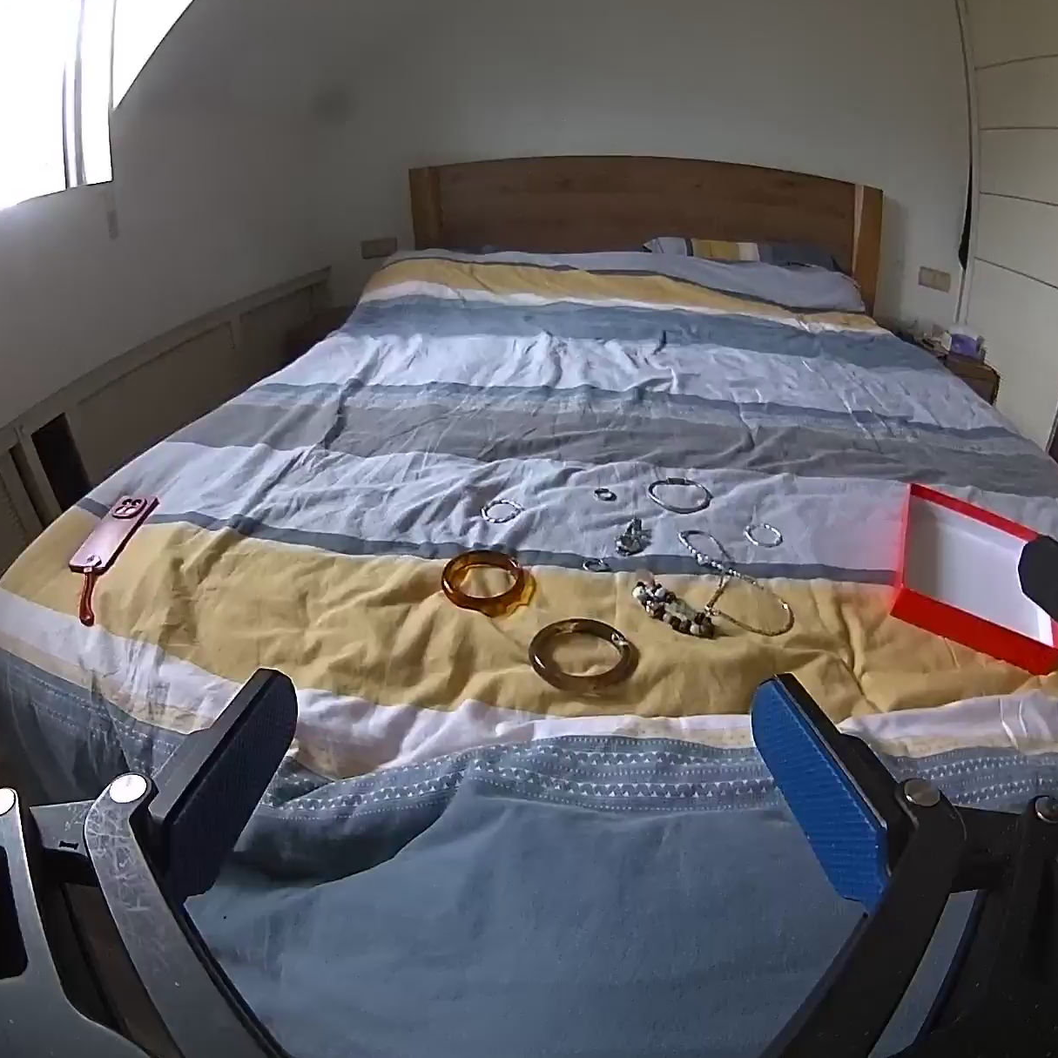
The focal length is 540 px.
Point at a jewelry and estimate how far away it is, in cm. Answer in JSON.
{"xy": [578, 682], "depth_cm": 36.9}
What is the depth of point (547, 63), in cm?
149.5
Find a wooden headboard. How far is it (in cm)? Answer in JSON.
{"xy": [622, 203], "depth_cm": 173.7}
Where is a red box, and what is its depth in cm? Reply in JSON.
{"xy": [955, 564], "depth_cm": 46.1}
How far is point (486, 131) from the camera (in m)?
1.691
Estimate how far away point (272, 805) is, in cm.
30.0
